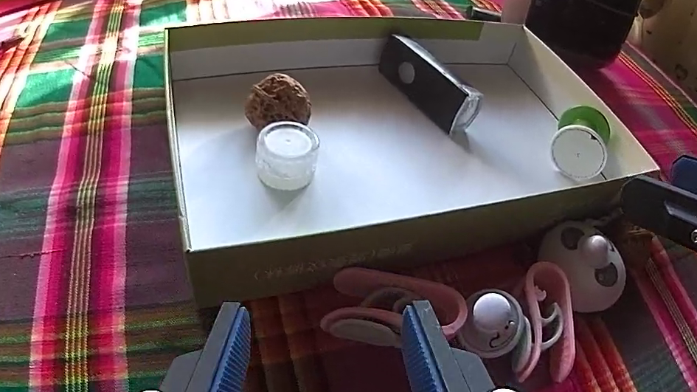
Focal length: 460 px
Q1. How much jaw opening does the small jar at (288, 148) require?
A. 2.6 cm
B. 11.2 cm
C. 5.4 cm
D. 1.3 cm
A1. A.

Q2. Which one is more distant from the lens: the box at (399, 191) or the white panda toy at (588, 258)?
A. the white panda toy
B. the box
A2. B.

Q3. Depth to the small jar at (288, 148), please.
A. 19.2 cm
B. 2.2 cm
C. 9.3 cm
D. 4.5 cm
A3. A.

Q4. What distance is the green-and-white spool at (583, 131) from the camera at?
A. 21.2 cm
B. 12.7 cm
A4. A.

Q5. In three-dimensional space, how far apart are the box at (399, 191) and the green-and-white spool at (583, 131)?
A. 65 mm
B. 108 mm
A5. B.

